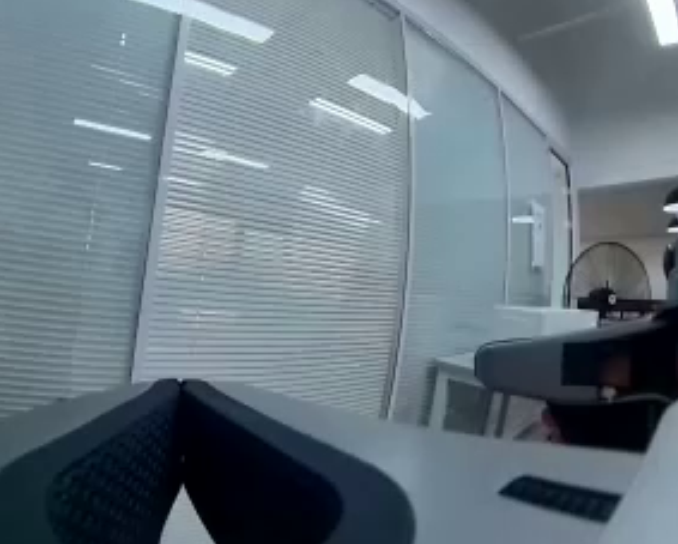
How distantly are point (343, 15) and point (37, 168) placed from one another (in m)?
1.160

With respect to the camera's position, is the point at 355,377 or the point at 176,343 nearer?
the point at 176,343

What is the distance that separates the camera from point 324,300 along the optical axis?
1111 millimetres

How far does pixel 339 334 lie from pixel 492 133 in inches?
58.42

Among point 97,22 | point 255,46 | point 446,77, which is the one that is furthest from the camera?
point 446,77

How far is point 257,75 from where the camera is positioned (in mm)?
897

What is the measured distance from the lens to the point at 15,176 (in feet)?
1.624

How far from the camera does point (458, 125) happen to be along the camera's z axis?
1689 mm

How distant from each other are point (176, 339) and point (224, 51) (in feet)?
2.499

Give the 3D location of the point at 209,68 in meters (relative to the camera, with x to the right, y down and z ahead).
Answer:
(-0.300, -0.523, 0.791)

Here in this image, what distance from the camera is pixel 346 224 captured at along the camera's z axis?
1.157 meters

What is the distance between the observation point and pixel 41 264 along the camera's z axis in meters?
0.556

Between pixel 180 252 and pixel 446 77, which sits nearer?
pixel 180 252

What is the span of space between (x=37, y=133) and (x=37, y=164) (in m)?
0.070

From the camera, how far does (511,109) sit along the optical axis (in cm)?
220.3

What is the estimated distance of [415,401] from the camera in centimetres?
151.8

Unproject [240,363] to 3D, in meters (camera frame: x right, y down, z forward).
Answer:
(-0.239, 0.240, 0.919)

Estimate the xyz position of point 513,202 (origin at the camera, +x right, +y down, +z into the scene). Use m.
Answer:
(1.004, -0.356, 2.123)

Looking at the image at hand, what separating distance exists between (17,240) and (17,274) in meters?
0.070

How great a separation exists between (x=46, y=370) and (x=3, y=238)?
29.5cm

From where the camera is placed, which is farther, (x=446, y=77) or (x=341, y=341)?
(x=446, y=77)

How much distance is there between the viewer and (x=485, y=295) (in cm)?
187.6

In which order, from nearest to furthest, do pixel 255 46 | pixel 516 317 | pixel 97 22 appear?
pixel 97 22 → pixel 255 46 → pixel 516 317
